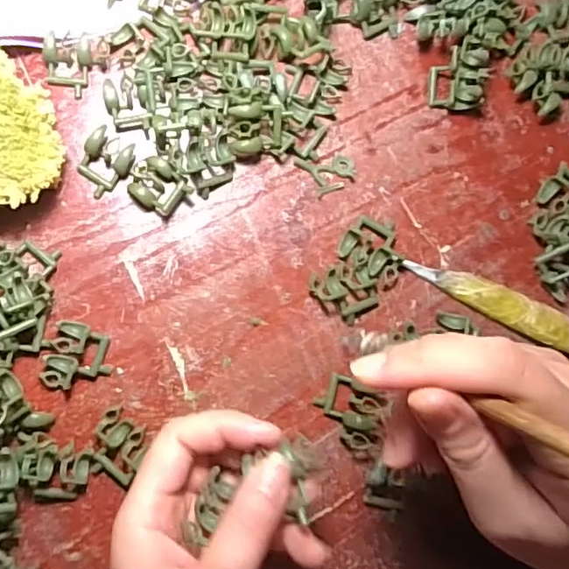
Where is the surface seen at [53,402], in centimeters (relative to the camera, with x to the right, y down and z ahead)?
(-12.4, 6.2, 29.3)

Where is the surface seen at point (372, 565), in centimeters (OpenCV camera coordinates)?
(4.2, 14.6, 32.4)

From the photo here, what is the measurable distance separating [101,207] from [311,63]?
14.3cm

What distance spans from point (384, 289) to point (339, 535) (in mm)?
133

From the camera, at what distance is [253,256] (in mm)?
315

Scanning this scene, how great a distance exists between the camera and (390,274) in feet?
1.07

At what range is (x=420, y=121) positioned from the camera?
33.6 cm

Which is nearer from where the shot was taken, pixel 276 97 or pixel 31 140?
pixel 31 140

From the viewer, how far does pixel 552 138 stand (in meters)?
0.35

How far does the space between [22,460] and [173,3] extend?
10.13 inches

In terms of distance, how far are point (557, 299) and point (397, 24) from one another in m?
0.18

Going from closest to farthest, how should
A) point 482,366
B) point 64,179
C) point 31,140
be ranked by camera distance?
point 482,366, point 31,140, point 64,179

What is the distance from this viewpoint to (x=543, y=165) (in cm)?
35.1

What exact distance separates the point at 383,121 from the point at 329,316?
116mm

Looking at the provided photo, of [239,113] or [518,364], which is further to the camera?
[239,113]

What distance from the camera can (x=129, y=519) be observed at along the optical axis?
0.24 metres

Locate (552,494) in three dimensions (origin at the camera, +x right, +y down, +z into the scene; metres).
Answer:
(0.089, 0.070, 0.219)

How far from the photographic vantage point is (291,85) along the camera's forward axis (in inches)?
12.48

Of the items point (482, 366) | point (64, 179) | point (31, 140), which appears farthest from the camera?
point (64, 179)

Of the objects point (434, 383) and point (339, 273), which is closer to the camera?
point (434, 383)

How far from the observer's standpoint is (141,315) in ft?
0.99

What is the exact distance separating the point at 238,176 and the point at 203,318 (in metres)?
0.08

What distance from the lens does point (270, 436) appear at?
0.26 m
